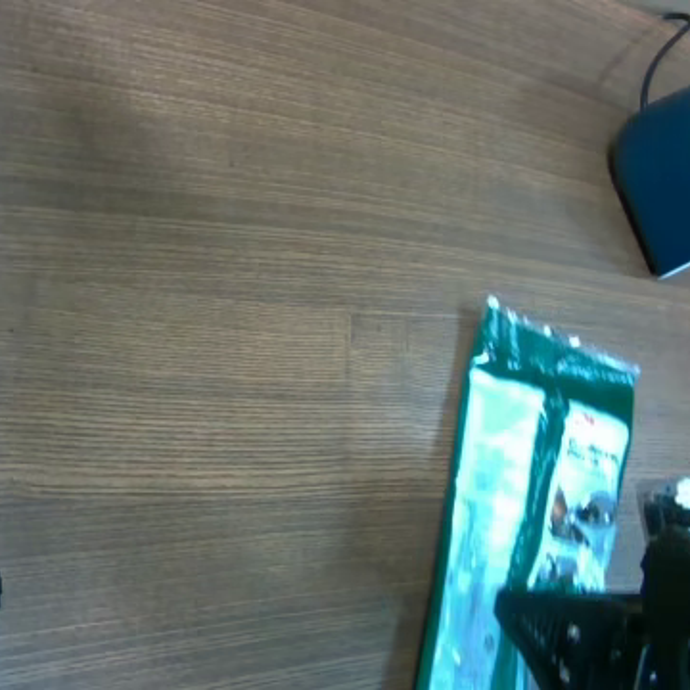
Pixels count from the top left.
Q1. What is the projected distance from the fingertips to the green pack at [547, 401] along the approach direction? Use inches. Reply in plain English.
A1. 10.5 inches from the fingertips.

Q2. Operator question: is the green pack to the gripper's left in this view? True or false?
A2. False.

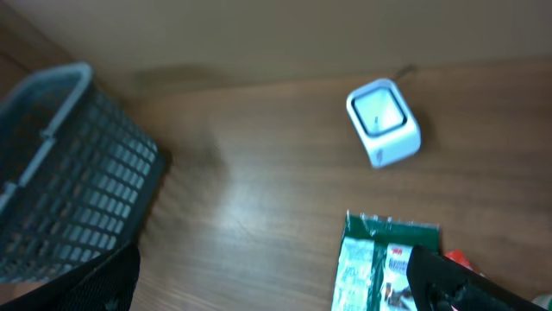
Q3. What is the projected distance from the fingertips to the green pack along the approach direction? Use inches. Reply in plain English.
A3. 10.7 inches from the fingertips.

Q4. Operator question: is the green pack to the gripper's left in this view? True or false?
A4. False.

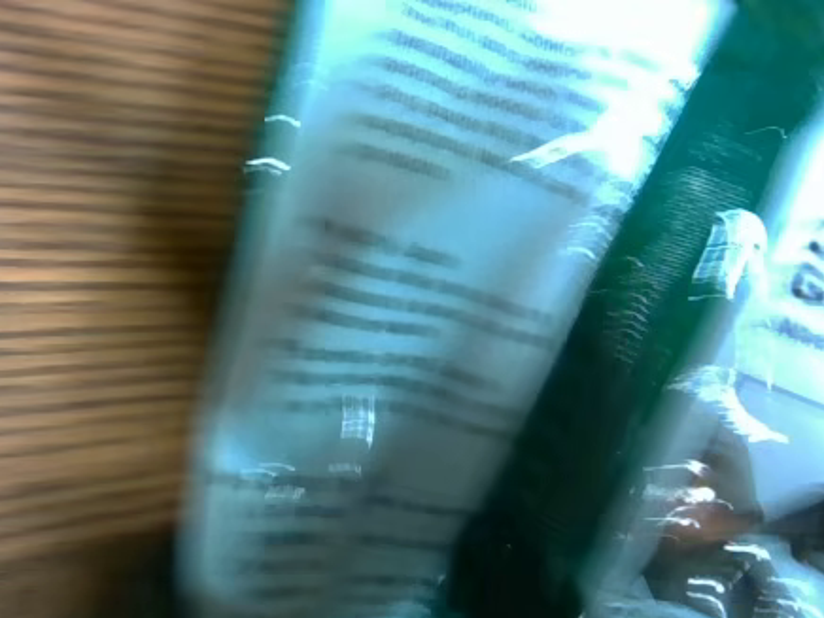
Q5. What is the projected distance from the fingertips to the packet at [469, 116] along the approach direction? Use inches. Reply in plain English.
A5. 0.5 inches from the fingertips.

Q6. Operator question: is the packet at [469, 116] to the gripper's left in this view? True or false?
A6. False.

